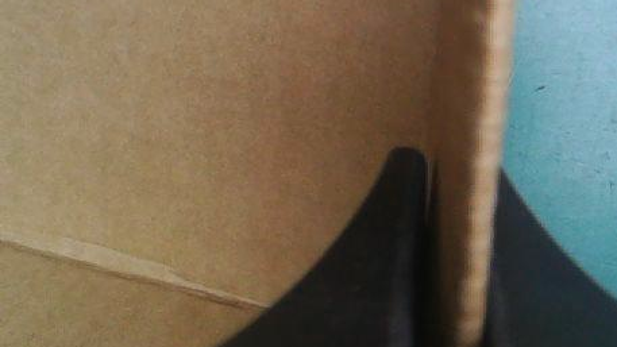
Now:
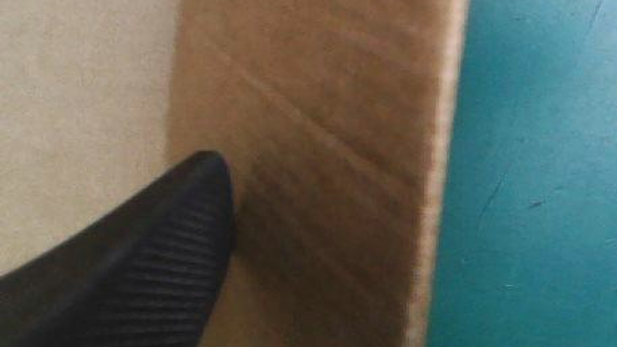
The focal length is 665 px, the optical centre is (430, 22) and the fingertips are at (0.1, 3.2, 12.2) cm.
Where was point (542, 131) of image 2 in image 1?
[541, 31]
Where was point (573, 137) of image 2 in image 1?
[564, 34]
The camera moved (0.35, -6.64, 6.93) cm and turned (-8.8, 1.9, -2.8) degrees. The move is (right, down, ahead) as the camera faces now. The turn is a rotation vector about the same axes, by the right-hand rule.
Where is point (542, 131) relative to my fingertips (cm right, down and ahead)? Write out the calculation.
Match in image 1: (541, 31)
Lens distortion: small
Corrected for the turn = (541, 31) rotated by (8.8, -1.9, 2.8) degrees = (521, -67)
Shift in y = -67 - 131 = -198 px
Pixels from centre = -67 - 22 = -89 px
Depth = (focal length * move down - pixels from centre * move ahead) / shift = (665 * (-6.64) - (-89) * 6.93) / (-198) = (-4415.6 - (-616.77)) / (-198) = -3798.83 / (-198) = 19.2 cm
Right of the camera = (x - centre x) * depth / focal length = (542 - 430) * 19.2 / 665 = 3.2 cm
Down from the camera = (y - centre y) * depth / focal length = (131 - 22) * 19.2 / 665 = 3.1 cm
Offset = (right, down, depth) - fingertips = (3.2, 3.1, 19.2) - (0.1, 3.2, 12.2) = (3.1, -0.1, 7.0) cm
Between the fingers? no
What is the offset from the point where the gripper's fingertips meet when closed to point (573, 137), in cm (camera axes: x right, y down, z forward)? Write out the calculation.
Match in image 1: (564, 34)
Lens distortion: small
Corrected for the turn = (564, 34) rotated by (8.8, -1.9, 2.8) degrees = (544, -62)
Shift in y = -62 - 137 = -199 px
Pixels from centre = -62 - 22 = -84 px
Depth = (focal length * move down - pixels from centre * move ahead) / shift = (665 * (-6.64) - (-84) * 6.93) / (-199) = (-4415.6 - (-582.12)) / (-199) = -3833.48 / (-199) = 19.3 cm
Right of the camera = (x - centre x) * depth / focal length = (573 - 430) * 19.3 / 665 = 4.2 cm
Down from the camera = (y - centre y) * depth / focal length = (137 - 22) * 19.3 / 665 = 3.3 cm
Offset = (right, down, depth) - fingertips = (4.2, 3.3, 19.3) - (0.1, 3.2, 12.2) = (4.1, 0.1, 7.1) cm
Between the fingers? no
